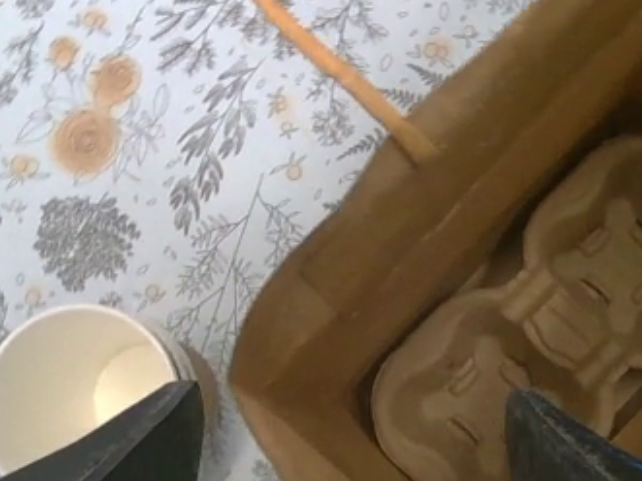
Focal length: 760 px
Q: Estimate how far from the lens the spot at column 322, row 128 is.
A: 450 mm
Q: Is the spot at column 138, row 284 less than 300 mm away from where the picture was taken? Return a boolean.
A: false
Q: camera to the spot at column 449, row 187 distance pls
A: 200 mm
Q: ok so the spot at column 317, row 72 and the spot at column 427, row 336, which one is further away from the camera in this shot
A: the spot at column 317, row 72
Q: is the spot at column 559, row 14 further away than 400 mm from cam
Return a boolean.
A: false
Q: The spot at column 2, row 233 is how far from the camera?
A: 463 mm
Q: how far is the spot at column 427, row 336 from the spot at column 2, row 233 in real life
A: 263 mm
